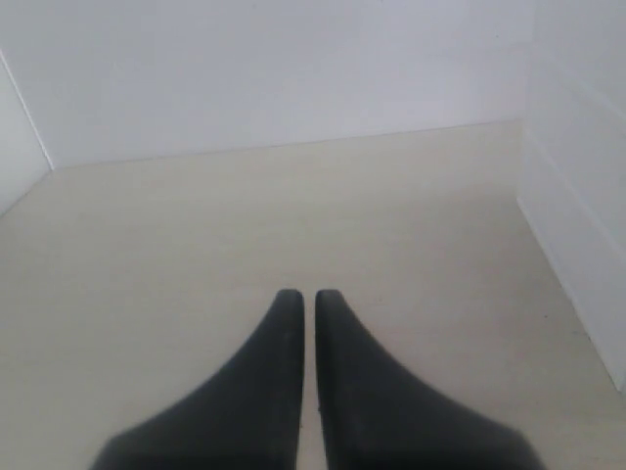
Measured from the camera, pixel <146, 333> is 39 cm away.
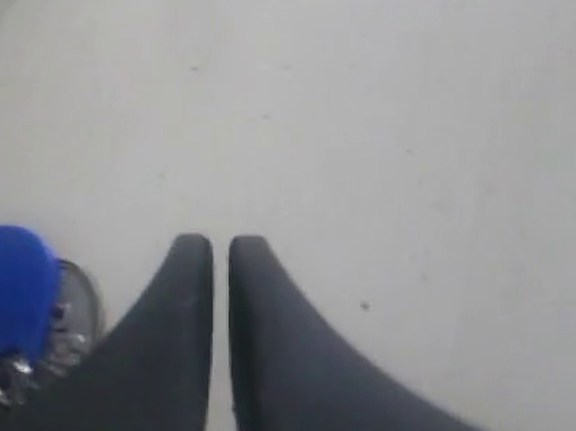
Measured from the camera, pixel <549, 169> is 20 cm away.
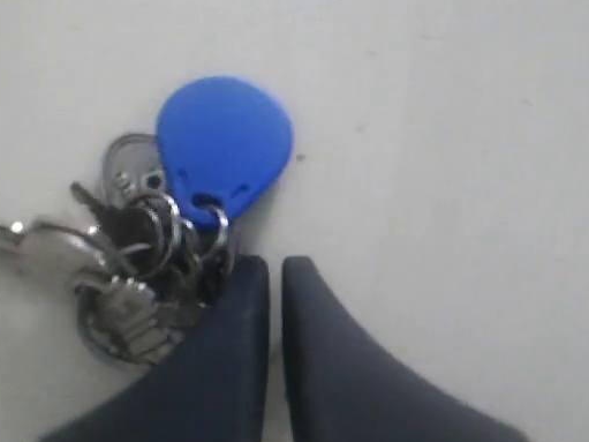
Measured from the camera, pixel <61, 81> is 14 cm away.
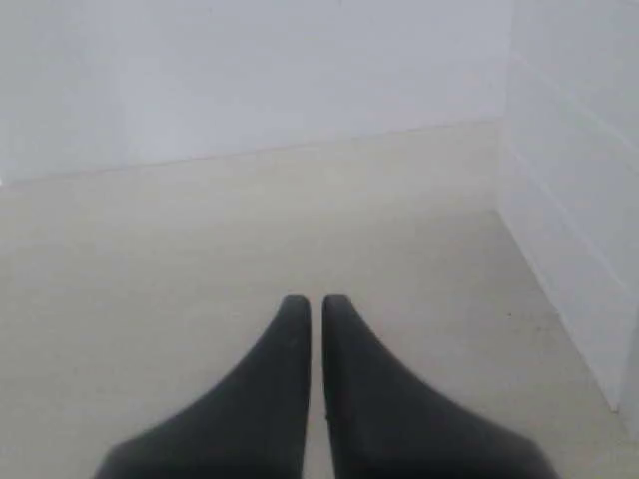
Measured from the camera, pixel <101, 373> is 36 cm away.
